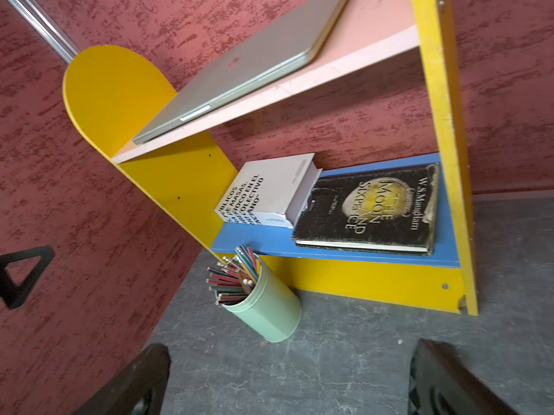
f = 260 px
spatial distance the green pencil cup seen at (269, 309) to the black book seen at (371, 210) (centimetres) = 24.5
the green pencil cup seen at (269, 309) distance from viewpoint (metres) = 0.479
